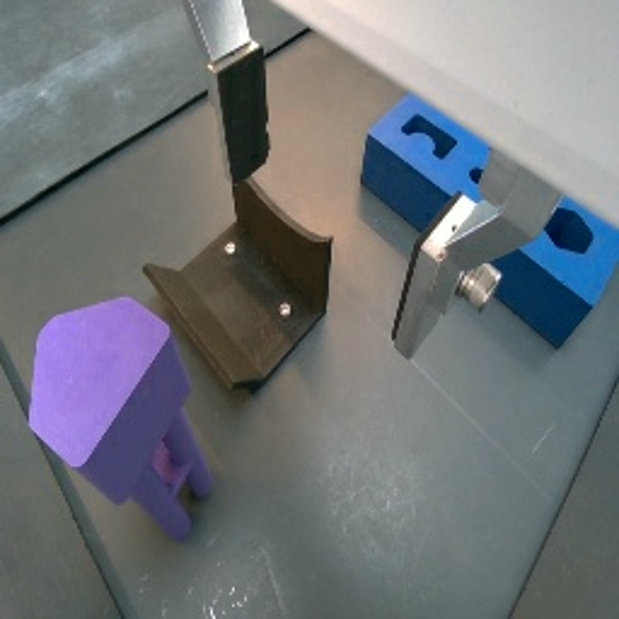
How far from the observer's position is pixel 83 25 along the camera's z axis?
0.421 metres

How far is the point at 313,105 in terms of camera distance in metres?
0.483

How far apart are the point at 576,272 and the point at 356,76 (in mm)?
334

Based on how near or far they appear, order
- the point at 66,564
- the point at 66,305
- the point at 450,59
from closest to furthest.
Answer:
the point at 450,59 < the point at 66,564 < the point at 66,305

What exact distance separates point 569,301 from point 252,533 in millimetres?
281

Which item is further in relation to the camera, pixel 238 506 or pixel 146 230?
pixel 146 230

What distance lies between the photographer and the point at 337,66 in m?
0.522

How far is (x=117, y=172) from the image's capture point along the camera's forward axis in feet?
1.394

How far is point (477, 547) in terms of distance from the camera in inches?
10.25

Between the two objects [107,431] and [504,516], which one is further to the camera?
[504,516]

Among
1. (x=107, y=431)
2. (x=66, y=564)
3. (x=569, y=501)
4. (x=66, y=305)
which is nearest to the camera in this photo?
(x=107, y=431)

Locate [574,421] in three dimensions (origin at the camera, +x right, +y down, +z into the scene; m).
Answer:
(0.218, 0.068, 0.300)

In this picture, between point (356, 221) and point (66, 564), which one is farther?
point (356, 221)

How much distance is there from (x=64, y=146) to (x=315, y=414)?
35.4cm

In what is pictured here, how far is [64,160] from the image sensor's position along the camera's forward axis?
41.0cm

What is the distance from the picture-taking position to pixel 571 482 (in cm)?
28.0

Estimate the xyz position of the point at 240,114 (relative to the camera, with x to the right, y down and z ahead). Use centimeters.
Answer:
(-2.4, -5.6, 14.4)

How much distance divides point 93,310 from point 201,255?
20.4cm

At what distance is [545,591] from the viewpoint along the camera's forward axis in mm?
236

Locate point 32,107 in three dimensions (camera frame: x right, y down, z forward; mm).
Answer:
(-287, -161, 398)

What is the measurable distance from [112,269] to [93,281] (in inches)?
0.75

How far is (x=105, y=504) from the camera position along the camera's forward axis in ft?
0.893

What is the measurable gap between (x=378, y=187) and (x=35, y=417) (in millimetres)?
344
